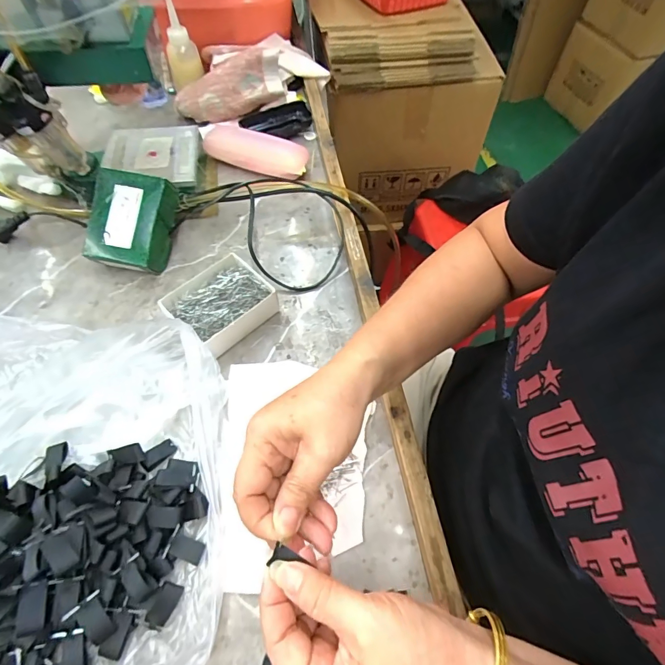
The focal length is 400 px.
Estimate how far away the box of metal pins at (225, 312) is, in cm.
44.2
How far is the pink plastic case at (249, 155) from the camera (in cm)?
57.8
